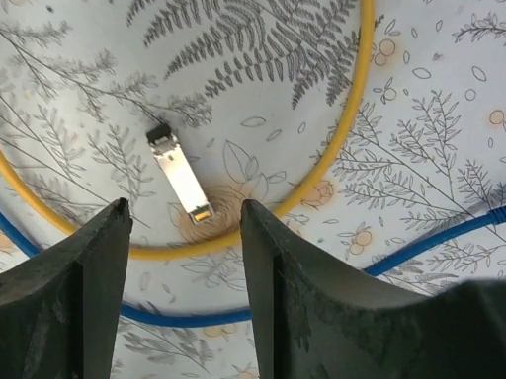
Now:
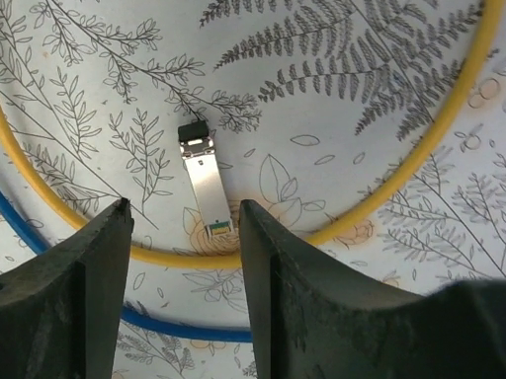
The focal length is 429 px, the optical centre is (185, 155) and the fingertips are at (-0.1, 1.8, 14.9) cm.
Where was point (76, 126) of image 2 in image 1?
[63, 151]
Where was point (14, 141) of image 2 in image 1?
[14, 174]
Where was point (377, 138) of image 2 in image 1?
[311, 108]
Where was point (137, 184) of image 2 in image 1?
[124, 191]
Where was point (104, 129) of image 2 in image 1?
[86, 149]
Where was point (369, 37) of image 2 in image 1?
[279, 28]
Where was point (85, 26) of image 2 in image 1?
[55, 67]
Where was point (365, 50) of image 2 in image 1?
[279, 38]
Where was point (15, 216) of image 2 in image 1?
[26, 243]
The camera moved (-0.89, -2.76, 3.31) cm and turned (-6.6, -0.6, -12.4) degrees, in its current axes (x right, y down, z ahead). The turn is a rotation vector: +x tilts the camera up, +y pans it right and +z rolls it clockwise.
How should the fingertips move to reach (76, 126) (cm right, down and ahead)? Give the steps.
In image 1: (63, 151)
Lens distortion: small
Without the rotation = (63, 151) rotated by (6.6, 0.6, 12.4) degrees = (76, 76)
Disparity in y = 76 − 126 = -50 px
Pixels from centre = 76 − 155 = -79 px
Depth = (focal length × move down − pixels from centre × move ahead) / disparity = (429 × (-2.76) − (-79) × 3.31) / (-50) = (-1184.04 − (-261.49)) / (-50) = -922.55 / (-50) = 18.5 cm
Right of the camera = (x − centre x) × depth / focal length = (76 − 185) × 18.5 / 429 = -4.7 cm
Down from the camera = (y − centre y) × depth / focal length = (126 − 155) × 18.5 / 429 = -1.3 cm
From the fingertips = (right, down, depth) − fingertips = (-4.7, -1.3, 18.5) − (-0.1, 1.8, 14.9) = (-4.6, -3.1, 3.6) cm
Would the fingertips close on that exact spot? no
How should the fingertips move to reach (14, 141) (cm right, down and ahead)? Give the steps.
In image 1: (14, 174)
Lens distortion: small
Without the rotation = (14, 174) rotated by (6.6, 0.6, 12.4) degrees = (23, 88)
Disparity in y = 88 − 141 = -53 px
Pixels from centre = 88 − 155 = -67 px
Depth = (focal length × move down − pixels from centre × move ahead) / disparity = (429 × (-2.76) − (-67) × 3.31) / (-53) = (-1184.04 − (-221.77)) / (-53) = -962.27 / (-53) = 18.2 cm
Right of the camera = (x − centre x) × depth / focal length = (14 − 185) × 18.2 / 429 = -7.3 cm
Down from the camera = (y − centre y) × depth / focal length = (141 − 155) × 18.2 / 429 = -0.6 cm
From the fingertips = (right, down, depth) − fingertips = (-7.3, -0.6, 18.2) − (-0.1, 1.8, 14.9) = (-7.2, -2.4, 3.3) cm
Would the fingertips close on that exact spot? no
